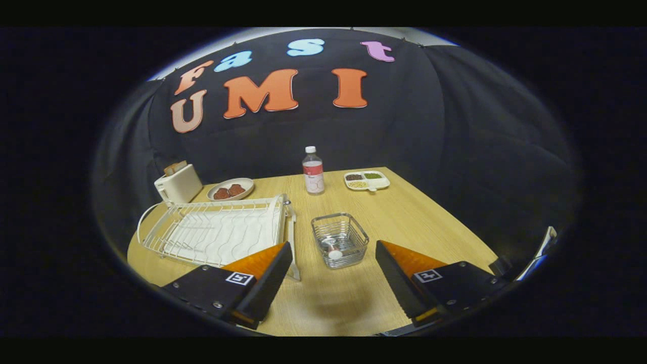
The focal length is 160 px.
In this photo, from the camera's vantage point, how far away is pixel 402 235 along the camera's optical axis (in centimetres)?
33.8

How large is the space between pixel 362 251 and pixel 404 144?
0.69 metres

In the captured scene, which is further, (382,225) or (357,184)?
(357,184)

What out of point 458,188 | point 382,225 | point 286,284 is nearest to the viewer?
point 286,284

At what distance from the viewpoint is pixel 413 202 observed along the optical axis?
47.3cm

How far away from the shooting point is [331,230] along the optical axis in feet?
1.07

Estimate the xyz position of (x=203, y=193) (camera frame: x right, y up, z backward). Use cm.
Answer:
(-55.6, -4.9, -56.5)

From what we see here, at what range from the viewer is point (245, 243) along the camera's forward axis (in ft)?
0.99

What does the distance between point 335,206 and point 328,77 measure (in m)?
0.60

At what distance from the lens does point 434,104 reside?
604 millimetres

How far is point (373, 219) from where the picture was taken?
40.7 cm

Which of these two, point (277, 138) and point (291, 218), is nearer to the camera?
point (291, 218)

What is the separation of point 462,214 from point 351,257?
2.701 feet

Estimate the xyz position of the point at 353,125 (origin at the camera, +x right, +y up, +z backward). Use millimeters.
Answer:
(112, 300, -670)

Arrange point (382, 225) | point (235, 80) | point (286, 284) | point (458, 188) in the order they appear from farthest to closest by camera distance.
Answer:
point (458, 188) > point (235, 80) > point (382, 225) > point (286, 284)

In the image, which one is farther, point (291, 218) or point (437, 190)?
point (437, 190)

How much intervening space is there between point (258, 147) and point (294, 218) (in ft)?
1.49

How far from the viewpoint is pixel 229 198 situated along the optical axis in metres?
0.48

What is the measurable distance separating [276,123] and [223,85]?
374 mm

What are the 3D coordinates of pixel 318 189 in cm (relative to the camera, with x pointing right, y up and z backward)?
(-3.2, -1.8, -52.3)

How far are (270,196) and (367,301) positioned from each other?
465 millimetres

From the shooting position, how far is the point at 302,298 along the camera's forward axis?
0.631ft

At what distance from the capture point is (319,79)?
0.55 metres
